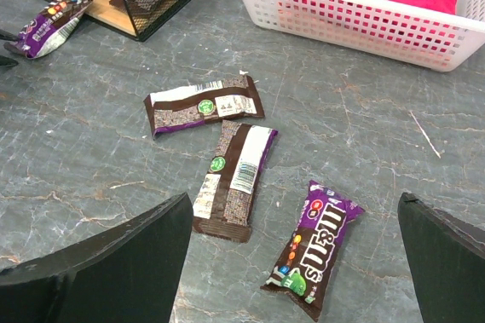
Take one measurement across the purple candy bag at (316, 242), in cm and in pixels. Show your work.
Actual span ≈ 10.3 cm
Edge pixels: (291, 298), (339, 195)
Span in pixels = √((339 − 291)² + (298 − 195)²) = 114 px
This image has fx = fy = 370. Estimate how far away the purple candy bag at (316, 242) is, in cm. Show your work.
Depth = focal length × actual span / span in pixels = 370 × 10.3 / 114 = 33.4 cm
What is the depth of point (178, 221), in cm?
13.2
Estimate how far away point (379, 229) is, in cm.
36.1
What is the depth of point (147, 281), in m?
0.105
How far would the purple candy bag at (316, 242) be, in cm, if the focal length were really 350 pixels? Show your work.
Depth = focal length × actual span / span in pixels = 350 × 10.3 / 114 = 31.6 cm
